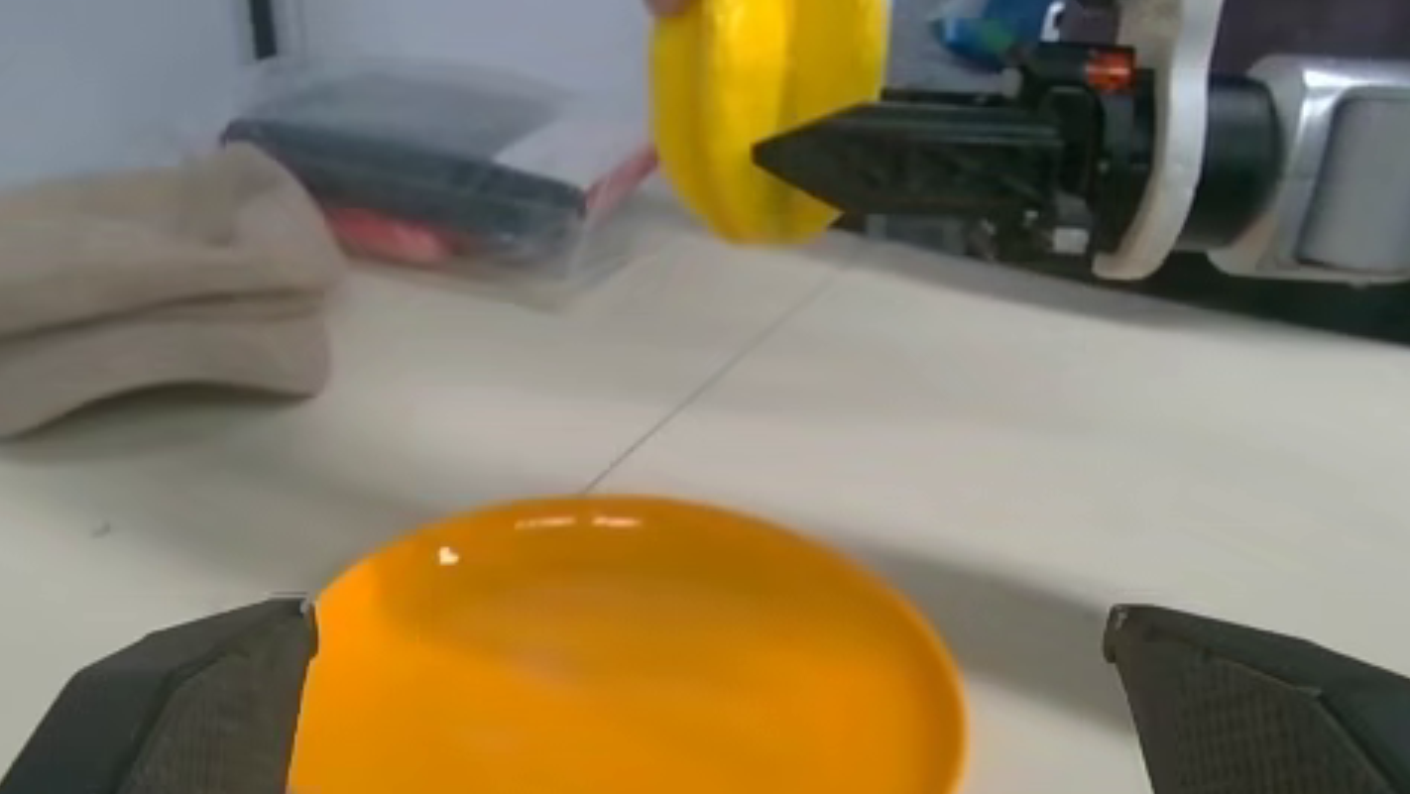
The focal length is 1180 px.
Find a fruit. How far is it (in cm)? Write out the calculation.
Pixel: (768, 19)
Edge pixels: (649, 51), (881, 69)
Apparent size = sqrt((881 - 649)^2 + (69 - 51)^2) = 233 px
Physical size: about 6.2 cm
Depth = focal length * physical size / apparent size = 1180 * 6.2 / 233 = 31.4 cm
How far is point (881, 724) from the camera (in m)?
0.34
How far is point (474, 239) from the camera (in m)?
0.64
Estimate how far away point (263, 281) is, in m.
0.51
